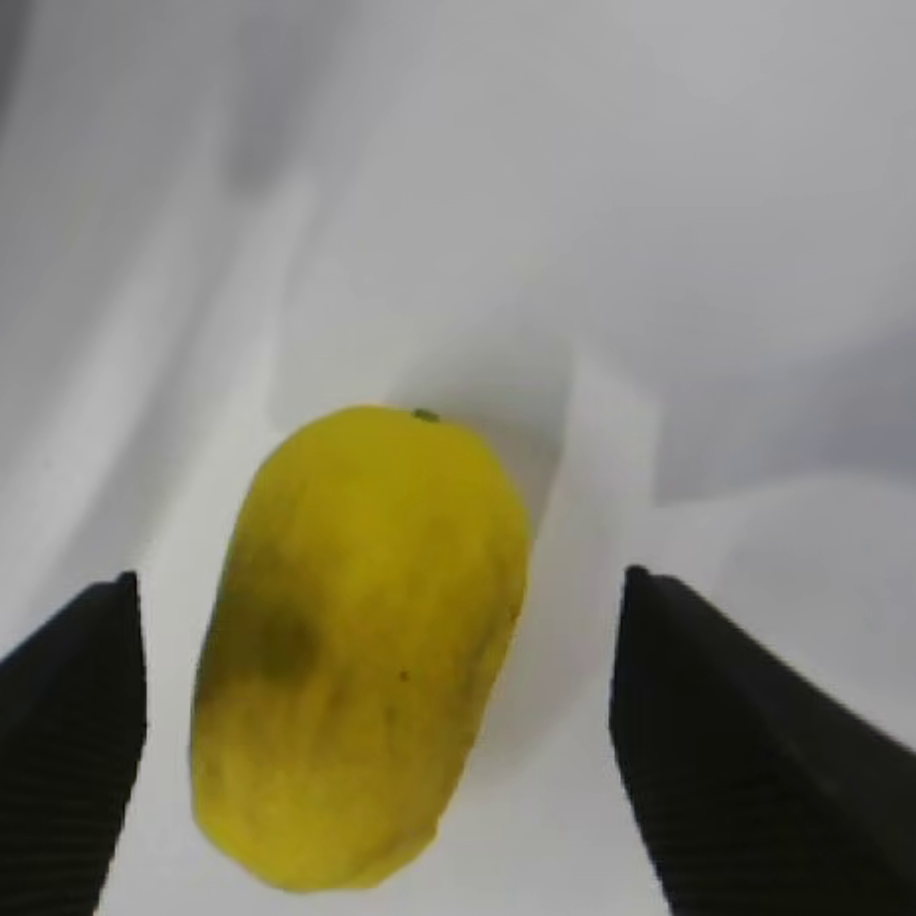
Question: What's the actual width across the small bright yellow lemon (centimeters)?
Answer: ~3.7 cm.

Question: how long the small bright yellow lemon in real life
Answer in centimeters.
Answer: ~6.2 cm.

